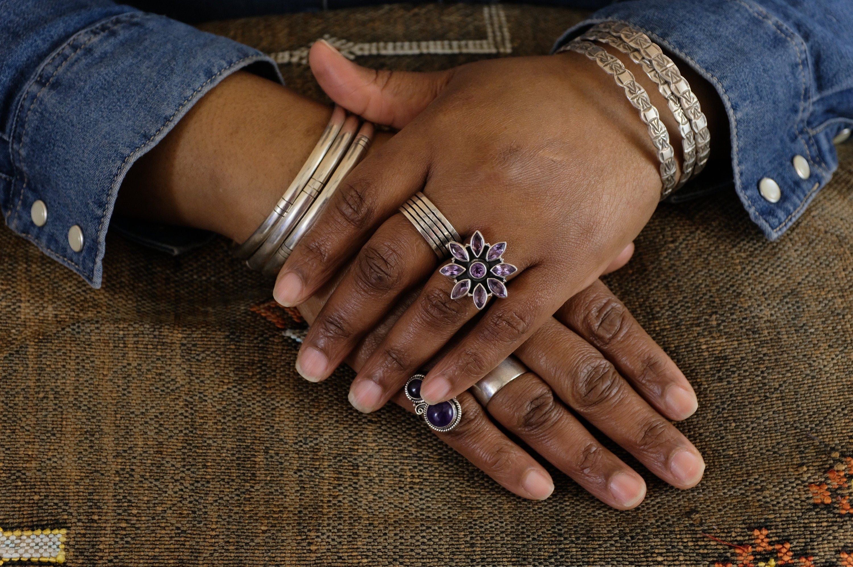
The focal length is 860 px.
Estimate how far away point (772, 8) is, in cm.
35.5
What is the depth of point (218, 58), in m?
0.337
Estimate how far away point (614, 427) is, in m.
0.320
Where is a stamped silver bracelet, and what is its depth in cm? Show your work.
Position in the image: (662, 87)
Endpoints: (606, 22), (694, 164)
Size in pixels = √((694 − 606)² + (164 − 22)²) = 167 px
Actual size ≈ 6.4 cm
Depth = focal length × actual size ÷ size in pixels = 860 × 6.4 ÷ 167 = 33.0 cm
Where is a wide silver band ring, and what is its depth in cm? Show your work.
Position in the image: (430, 223)
Endpoints: (409, 198), (449, 254)
Size in pixels = √((449 − 409)² + (254 − 198)²) = 69 px
Actual size ≈ 2.4 cm
Depth = focal length × actual size ÷ size in pixels = 860 × 2.4 ÷ 69 = 29.9 cm
